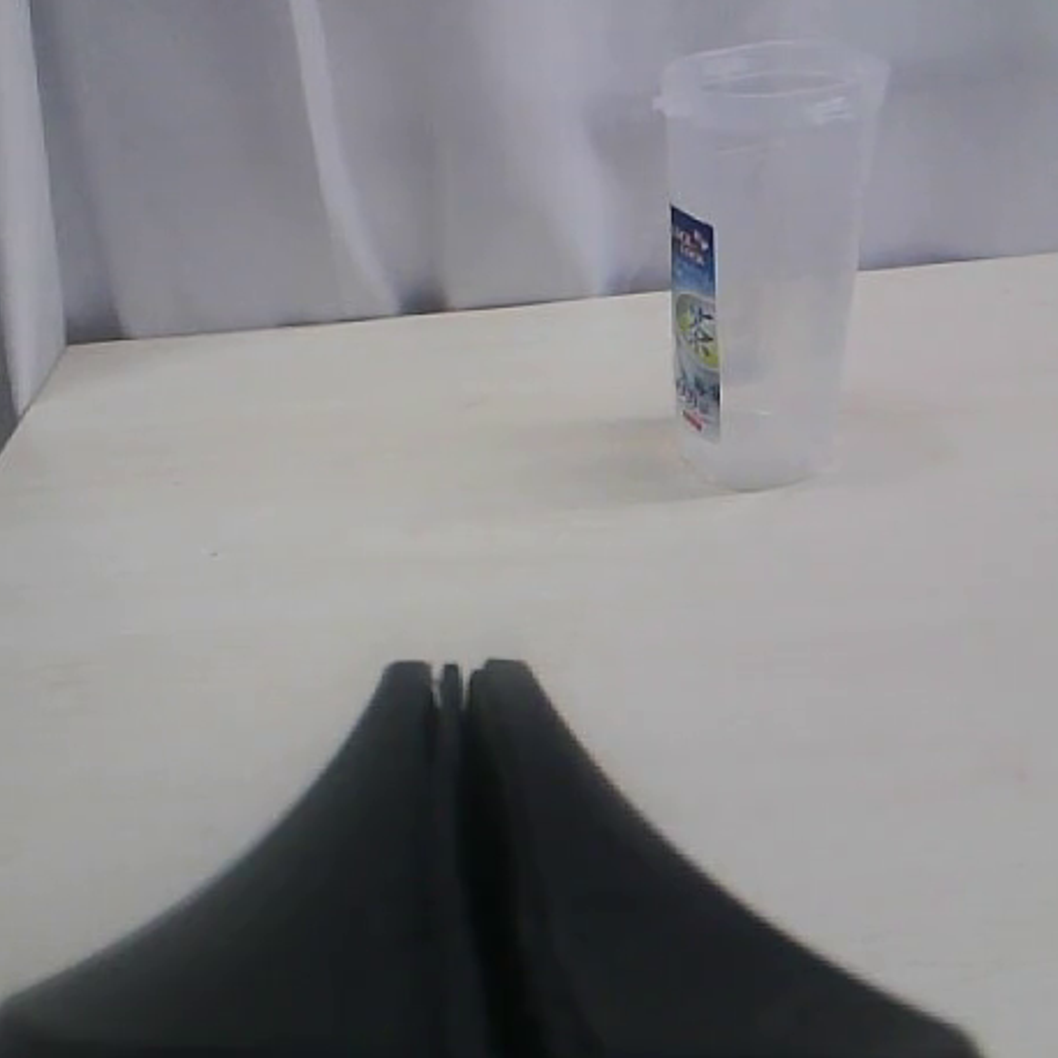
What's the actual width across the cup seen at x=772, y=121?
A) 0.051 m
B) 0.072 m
B)

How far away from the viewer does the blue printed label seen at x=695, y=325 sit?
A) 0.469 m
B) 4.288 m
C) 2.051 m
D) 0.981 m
A)

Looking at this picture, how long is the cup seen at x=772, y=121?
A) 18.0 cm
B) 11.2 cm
A)

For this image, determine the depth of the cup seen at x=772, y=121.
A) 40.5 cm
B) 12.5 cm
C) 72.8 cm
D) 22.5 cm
A)

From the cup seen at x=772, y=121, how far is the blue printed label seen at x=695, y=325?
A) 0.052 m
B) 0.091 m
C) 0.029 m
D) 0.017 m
B)

